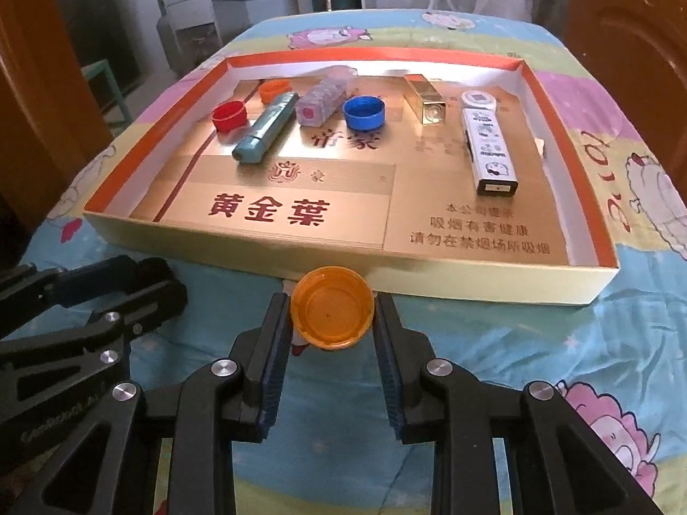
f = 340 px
Q: Pick the farther one: the gold box at [428, 104] or the orange cap at [275, 87].
A: the orange cap
Q: Could you tell me the width of the yellow-orange cap at [330, 304], in millimeters? No need to be exact.
A: 29 millimetres
Q: Where along the depth axis is the yellow-orange cap at [330, 304], counting from the camera, in millimeters? No need to be exact.
A: 120 millimetres
